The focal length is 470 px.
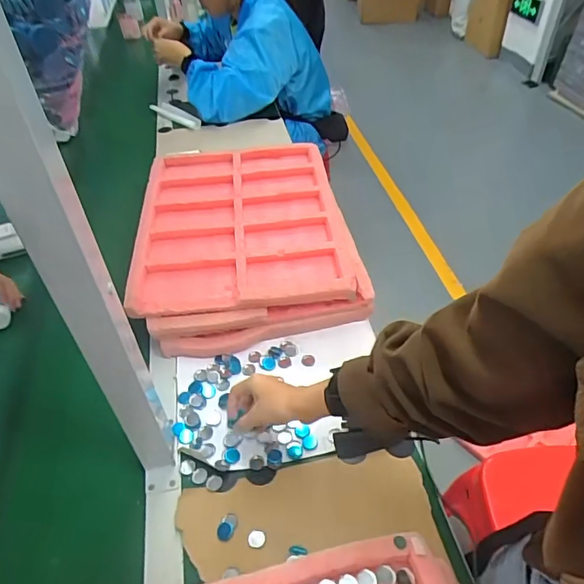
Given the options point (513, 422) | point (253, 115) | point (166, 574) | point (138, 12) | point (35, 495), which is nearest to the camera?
point (513, 422)

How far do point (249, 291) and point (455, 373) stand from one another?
0.367 m

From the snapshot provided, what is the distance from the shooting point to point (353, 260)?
72.8 centimetres

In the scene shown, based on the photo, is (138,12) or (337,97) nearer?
(138,12)

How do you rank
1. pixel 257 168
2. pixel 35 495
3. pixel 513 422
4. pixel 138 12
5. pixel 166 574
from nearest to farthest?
pixel 513 422 → pixel 166 574 → pixel 35 495 → pixel 257 168 → pixel 138 12

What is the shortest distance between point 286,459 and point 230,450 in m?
0.071

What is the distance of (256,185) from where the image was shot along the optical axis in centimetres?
88.4

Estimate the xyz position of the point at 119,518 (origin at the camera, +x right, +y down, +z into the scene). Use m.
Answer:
(-0.205, 0.269, 0.564)

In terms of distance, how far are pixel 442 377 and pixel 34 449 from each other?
0.515 m

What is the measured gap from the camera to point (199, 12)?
1.983 meters

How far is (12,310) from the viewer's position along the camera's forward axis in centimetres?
77.7

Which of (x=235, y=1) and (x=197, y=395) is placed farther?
(x=235, y=1)

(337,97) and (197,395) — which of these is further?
(337,97)

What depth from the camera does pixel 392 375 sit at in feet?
1.301

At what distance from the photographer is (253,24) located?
1.249m

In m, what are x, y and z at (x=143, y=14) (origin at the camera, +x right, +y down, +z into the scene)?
(-0.681, -1.271, 2.176)

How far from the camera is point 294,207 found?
0.838 m

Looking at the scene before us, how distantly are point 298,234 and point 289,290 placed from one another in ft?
0.460

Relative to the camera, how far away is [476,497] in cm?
86.8

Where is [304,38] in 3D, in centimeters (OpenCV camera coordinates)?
(3.5, -71.6, 134.0)

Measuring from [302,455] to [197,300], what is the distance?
0.857ft

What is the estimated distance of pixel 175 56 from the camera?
50.56 inches

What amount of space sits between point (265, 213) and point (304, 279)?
0.644ft
